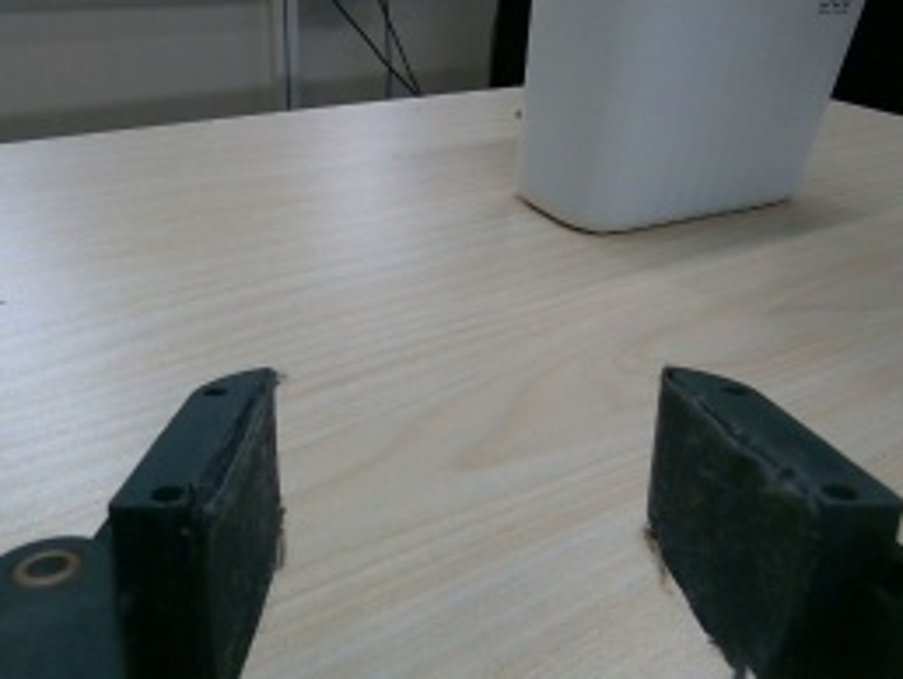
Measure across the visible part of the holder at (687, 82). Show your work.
Real size: about 14.3 cm
Edges: (523, 91), (831, 91)
Apparent size = 831 - 523 = 308 px
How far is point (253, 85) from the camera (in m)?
1.571
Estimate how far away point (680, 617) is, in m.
0.161
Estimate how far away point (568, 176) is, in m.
0.329
